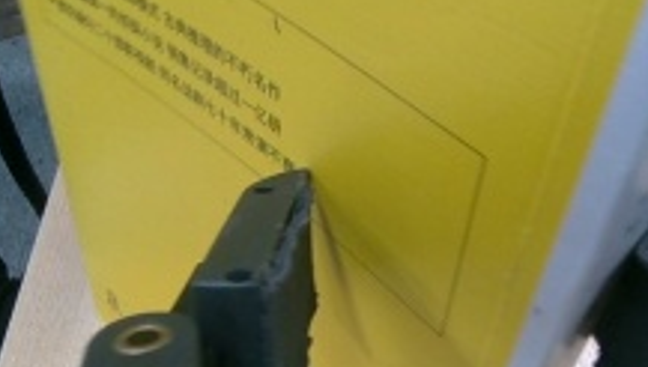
The book at x=356, y=40 appears at a camera distance of 77 millimetres.
From the lens, the spot at pixel x=138, y=219 is about 178 millimetres away.
A string stretched from the book at x=356, y=40 to the spot at pixel x=380, y=344 would measure 47 millimetres.
Taking depth into account, the spot at pixel x=138, y=219 and the spot at pixel x=303, y=186 are 98 millimetres apart.
The spot at pixel x=144, y=329 sits 69 millimetres from the camera.
From the viewpoint of this photo, the spot at pixel x=380, y=344 is 99 millimetres away.
Measured point to point, the spot at pixel x=144, y=329 and the spot at pixel x=428, y=129 are 38 millimetres apart.
The distance from the camera to the spot at pixel x=100, y=290 is 225 millimetres.
